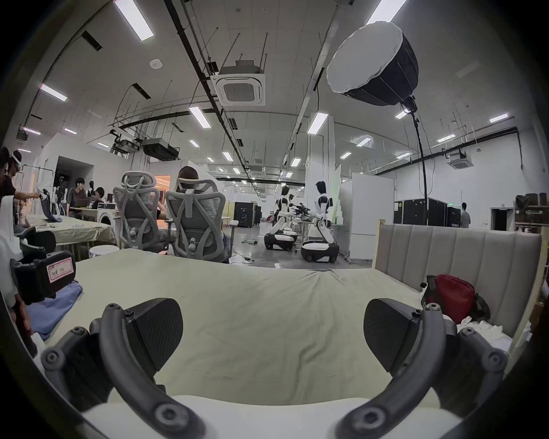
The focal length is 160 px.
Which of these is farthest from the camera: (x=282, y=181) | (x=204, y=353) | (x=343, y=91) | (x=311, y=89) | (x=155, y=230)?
(x=282, y=181)

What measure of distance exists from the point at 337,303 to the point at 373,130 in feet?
26.058

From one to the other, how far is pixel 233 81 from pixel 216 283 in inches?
128.50

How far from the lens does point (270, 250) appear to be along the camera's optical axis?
3.643m

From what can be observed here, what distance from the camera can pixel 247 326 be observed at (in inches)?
16.70

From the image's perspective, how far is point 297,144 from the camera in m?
6.761

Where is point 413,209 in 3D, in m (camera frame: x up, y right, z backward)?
(0.245, 3.465, -3.111)

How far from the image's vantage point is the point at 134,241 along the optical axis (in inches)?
44.98

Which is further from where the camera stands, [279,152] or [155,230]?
[279,152]

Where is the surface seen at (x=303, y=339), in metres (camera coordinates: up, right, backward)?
(-0.342, 0.082, -0.378)

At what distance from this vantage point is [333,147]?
18.867ft

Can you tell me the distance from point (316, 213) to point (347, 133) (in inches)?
217.20

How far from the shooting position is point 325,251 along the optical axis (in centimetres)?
278.0

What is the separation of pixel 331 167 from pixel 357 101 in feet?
9.004

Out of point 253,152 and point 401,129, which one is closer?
point 401,129

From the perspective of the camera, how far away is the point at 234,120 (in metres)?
6.168

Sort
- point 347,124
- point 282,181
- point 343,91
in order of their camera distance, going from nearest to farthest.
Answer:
1. point 343,91
2. point 347,124
3. point 282,181

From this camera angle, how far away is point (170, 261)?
896mm

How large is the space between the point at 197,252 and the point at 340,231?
10.070 ft

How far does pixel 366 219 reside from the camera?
2859 mm

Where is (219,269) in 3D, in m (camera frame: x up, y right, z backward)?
(-0.297, -0.328, -0.903)

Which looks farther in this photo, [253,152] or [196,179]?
[253,152]

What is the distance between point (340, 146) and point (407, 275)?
7.244 metres
